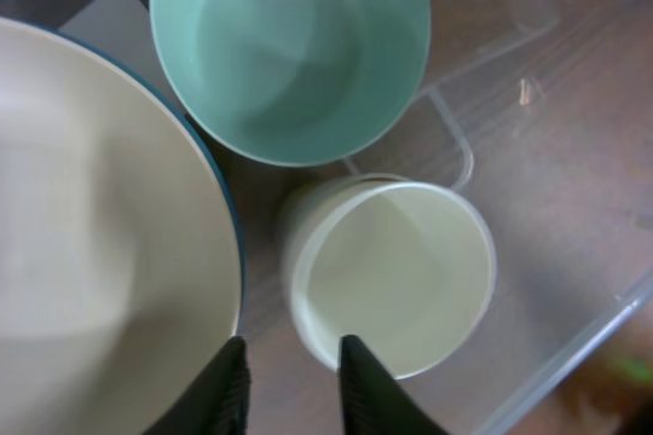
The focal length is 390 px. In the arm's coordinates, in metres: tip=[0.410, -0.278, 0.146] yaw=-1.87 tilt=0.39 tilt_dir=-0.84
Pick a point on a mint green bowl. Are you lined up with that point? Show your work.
Mint green bowl: pixel (294, 71)
Going straight down, the gripper lands at: (246, 244)
Error right in the image ≈ 0.024 m
Error up in the image ≈ 0.098 m
Image right, in the arm's axes = (cos(yaw), sin(yaw)) = (cos(-1.87), sin(-1.87)) = (-0.295, -0.956)
Image up, in the arm's axes = (-sin(yaw), cos(yaw)) = (0.956, -0.295)
Move = error right × image right + error up × image up = 0.024 × (-0.295, -0.956) + 0.098 × (0.956, -0.295) = (0.087, -0.052) m
Target = tip + move = (0.410, -0.278) + (0.087, -0.052) = (0.497, -0.330) m
Length of the move = √(0.087² + (-0.052)²) = 0.101 m
Lined up (within 0.02 m)? 0.101 ≥ 0.02, so no
